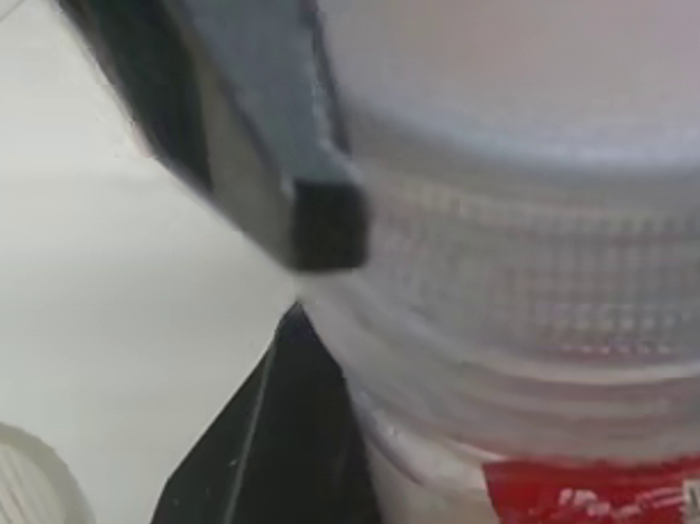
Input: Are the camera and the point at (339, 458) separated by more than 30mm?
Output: yes
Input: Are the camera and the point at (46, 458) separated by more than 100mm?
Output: yes
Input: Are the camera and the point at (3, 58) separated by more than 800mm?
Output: no
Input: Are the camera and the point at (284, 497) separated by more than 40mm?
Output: yes
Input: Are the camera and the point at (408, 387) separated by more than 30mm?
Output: yes
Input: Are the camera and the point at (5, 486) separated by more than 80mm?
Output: yes
